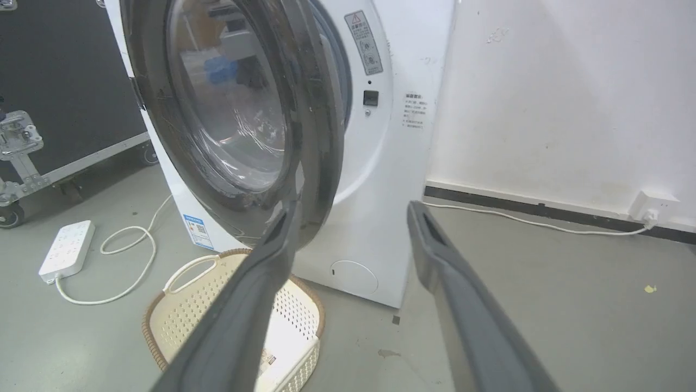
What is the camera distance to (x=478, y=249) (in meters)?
0.806

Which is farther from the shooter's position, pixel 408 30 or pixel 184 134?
pixel 184 134

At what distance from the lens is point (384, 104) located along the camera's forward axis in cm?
39.5

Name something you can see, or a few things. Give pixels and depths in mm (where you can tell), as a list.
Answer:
- power strip (66, 247): 775 mm
- washing machine door (318, 114)
- black wheeled case (55, 81): 852 mm

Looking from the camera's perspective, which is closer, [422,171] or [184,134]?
[422,171]

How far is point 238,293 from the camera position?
6.9 centimetres

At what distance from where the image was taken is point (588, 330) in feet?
1.908

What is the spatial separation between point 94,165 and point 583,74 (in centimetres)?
202.3

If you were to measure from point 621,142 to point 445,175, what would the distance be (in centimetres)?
50.4

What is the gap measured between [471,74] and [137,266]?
3.706 feet

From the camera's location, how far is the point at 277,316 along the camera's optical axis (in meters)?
0.609

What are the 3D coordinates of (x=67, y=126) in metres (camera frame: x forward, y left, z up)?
(0.912, 1.015, 0.248)

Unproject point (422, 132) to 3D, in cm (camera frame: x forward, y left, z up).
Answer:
(37.8, -10.8, 8.9)

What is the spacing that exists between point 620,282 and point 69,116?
6.057ft

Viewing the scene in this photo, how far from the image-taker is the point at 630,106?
0.685 m

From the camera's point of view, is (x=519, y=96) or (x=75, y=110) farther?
(x=75, y=110)

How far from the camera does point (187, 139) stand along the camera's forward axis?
51.9 cm

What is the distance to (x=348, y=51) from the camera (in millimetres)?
377
